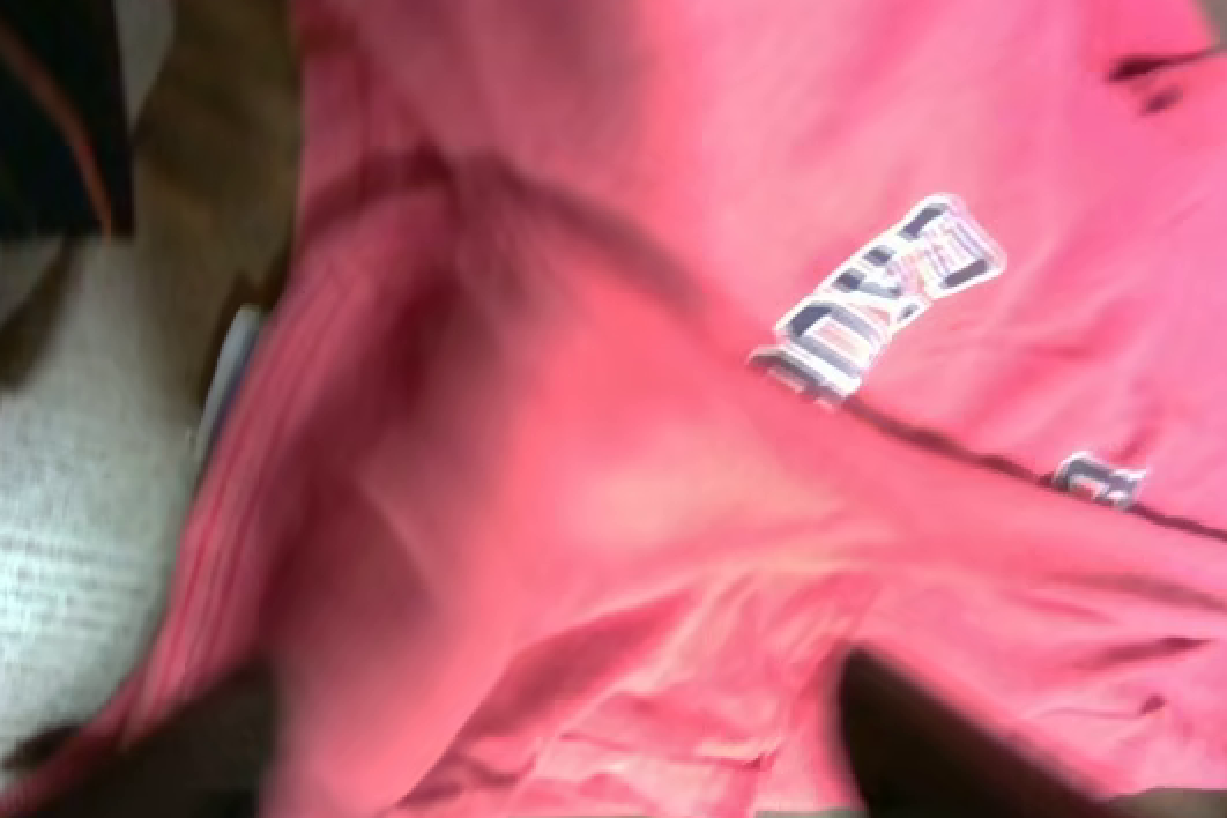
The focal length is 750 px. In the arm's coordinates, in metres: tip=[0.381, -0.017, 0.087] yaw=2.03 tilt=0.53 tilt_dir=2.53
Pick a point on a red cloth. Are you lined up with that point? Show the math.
Red cloth: at (551, 541)
Spot straight below the gripper: (389, 497)
Error right in the image ≈ 0.040 m
Error up in the image ≈ -0.018 m
Image right, in the arm's axes = (cos(yaw), sin(yaw)) = (cos(2.03), sin(2.03)) = (-0.443, 0.896)
Image up, in the arm's axes = (-sin(yaw), cos(yaw)) = (-0.896, -0.443)
Move = error right × image right + error up × image up = 0.040 × (-0.443, 0.896) + (-0.018) × (-0.896, -0.443) = (-0.002, 0.044) m
Target = tip + move = (0.381, -0.017) + (-0.002, 0.044) = (0.379, 0.027) m
Length of the move = √((-0.002)² + 0.044²) = 0.044 m
Lined up (within 0.02 m)? 0.044 ≥ 0.02, so no
